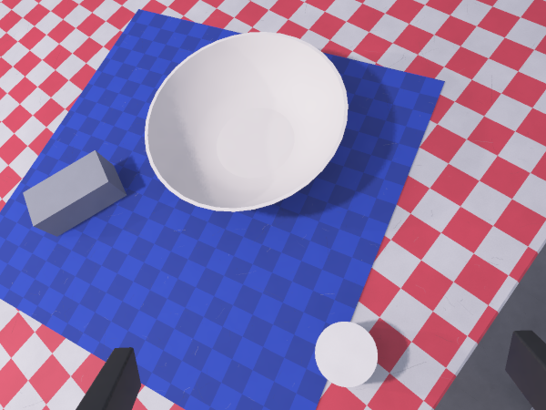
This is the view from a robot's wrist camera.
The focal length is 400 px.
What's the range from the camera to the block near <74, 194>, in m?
about 0.388 m
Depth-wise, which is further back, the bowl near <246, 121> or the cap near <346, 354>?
the bowl
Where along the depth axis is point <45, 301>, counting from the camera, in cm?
about 39.0 cm
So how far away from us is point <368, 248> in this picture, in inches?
about 13.7 in
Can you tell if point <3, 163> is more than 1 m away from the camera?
no
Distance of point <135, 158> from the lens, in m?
about 0.431 m
